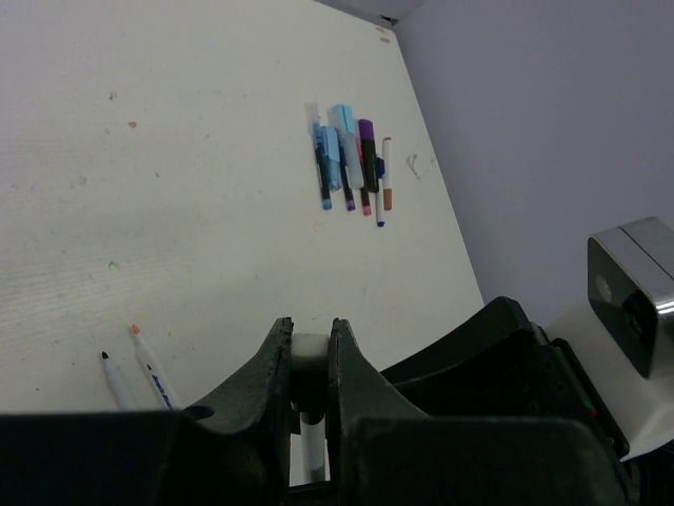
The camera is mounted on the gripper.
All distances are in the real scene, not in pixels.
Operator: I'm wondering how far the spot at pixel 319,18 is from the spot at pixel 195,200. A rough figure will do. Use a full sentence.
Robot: The direct distance between the spot at pixel 195,200 and the spot at pixel 319,18 works out to 37cm.
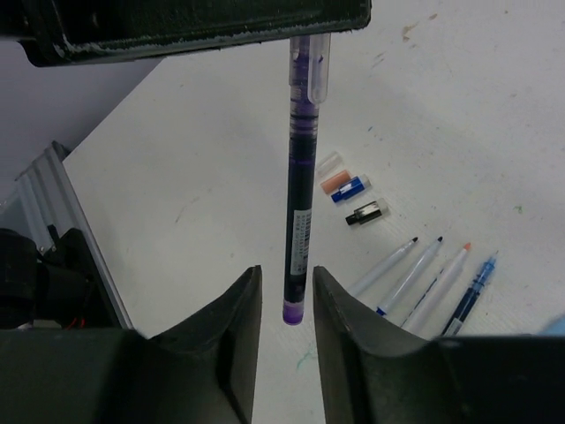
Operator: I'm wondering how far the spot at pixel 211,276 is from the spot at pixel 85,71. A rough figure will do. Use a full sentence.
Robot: The direct distance between the spot at pixel 85,71 and the spot at pixel 211,276 works out to 40cm.
